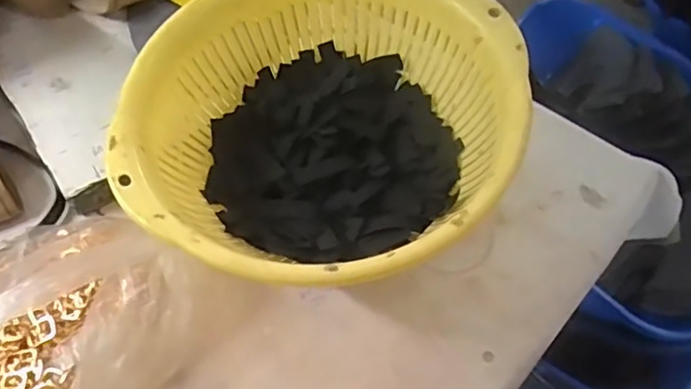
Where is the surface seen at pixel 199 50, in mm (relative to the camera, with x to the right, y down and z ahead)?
(-116, -114, 497)

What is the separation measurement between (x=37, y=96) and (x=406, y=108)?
0.328m

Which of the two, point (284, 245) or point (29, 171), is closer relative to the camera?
point (284, 245)

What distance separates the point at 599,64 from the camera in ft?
3.333

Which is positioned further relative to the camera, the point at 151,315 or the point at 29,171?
the point at 29,171

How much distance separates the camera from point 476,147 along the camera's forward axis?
46.7cm

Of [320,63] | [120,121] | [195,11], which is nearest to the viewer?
[120,121]

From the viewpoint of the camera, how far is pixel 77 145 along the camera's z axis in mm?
525

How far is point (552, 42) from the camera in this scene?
997 millimetres

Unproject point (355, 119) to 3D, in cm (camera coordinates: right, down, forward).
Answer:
(0.8, -6.0, 50.2)

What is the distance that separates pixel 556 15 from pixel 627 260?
0.405m

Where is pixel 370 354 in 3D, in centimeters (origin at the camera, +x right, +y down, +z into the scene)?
(1.9, 11.9, 44.2)

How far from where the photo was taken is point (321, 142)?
18.83 inches

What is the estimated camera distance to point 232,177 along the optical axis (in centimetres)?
48.3

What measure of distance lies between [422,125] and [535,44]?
0.601m

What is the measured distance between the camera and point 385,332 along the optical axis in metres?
0.451

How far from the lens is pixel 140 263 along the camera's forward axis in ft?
1.495

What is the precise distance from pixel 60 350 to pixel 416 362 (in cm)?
26.3

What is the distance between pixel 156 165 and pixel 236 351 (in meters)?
0.146

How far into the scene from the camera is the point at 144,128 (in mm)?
437

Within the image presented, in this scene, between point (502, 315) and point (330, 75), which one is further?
point (330, 75)

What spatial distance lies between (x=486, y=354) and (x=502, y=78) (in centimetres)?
20.1

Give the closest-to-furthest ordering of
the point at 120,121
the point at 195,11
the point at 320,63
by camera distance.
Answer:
the point at 120,121
the point at 195,11
the point at 320,63
